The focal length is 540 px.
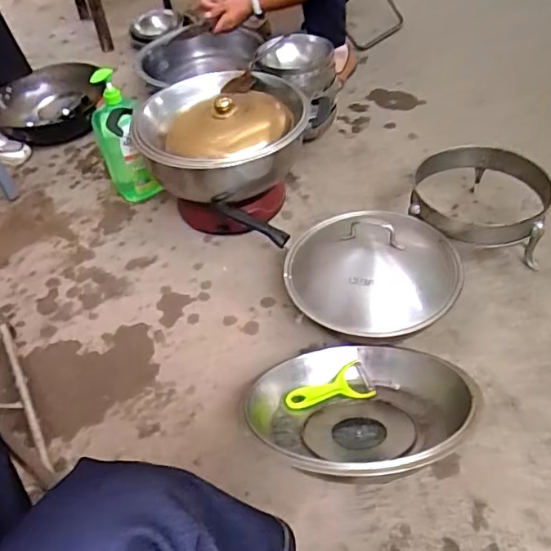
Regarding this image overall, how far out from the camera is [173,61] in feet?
5.702

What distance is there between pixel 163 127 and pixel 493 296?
0.745m

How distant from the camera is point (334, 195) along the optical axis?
127.0 centimetres

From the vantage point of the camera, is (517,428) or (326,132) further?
(326,132)

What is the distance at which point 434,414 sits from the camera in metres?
0.784

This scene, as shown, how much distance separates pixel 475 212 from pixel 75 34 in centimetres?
172.9

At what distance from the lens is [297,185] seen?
1293 millimetres

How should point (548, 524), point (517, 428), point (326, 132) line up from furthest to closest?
point (326, 132) > point (517, 428) > point (548, 524)

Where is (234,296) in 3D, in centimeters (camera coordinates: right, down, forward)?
(-8.3, 4.2, 107.5)

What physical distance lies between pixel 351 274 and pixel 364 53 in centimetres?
119.2

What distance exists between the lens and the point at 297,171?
1.331 m

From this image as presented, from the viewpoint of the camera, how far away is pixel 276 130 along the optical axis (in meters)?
1.090

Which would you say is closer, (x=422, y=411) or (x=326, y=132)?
(x=422, y=411)

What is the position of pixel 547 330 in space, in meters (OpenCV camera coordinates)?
(0.486, 0.099, 0.958)

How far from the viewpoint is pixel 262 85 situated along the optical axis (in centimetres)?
123.2

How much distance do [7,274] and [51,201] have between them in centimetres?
28.0

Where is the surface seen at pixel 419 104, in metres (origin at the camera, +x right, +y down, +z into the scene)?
(0.407, -0.482, 1.534)

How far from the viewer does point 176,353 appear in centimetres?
97.2

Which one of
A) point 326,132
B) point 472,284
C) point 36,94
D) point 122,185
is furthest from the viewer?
point 36,94

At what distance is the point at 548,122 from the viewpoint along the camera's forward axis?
140.3 centimetres

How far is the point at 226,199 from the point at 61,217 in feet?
1.631

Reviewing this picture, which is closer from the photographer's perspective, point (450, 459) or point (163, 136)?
point (450, 459)

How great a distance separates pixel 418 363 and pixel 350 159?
0.673 metres
